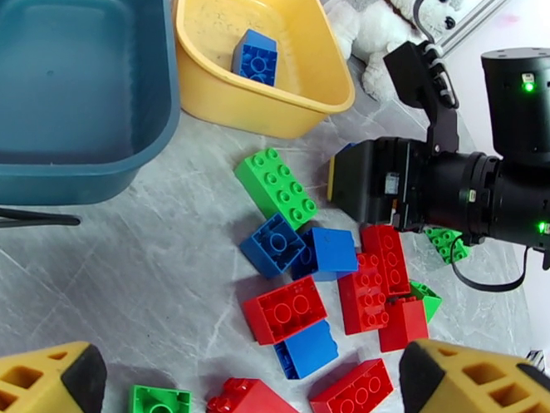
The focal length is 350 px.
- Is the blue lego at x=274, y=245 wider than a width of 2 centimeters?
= Yes
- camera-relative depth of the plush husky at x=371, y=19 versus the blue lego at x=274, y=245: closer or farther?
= farther
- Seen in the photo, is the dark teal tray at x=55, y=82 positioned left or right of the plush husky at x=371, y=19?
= left
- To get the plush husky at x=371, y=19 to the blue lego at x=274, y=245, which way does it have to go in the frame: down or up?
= down
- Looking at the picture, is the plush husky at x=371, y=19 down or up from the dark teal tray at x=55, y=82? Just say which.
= up
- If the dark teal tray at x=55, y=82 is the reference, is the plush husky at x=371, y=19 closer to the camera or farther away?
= farther
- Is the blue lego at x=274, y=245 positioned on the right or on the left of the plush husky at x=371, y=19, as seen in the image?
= left
